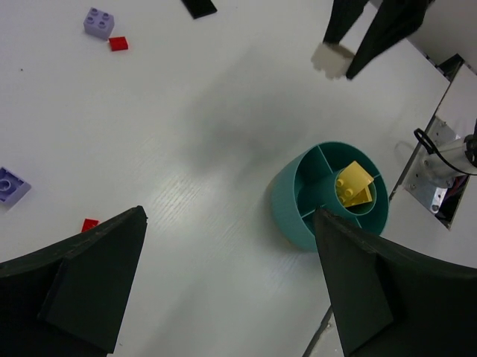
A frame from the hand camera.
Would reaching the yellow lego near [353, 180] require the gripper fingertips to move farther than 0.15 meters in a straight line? yes
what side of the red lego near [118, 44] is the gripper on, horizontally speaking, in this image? right
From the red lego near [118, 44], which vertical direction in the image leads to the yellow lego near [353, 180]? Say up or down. down
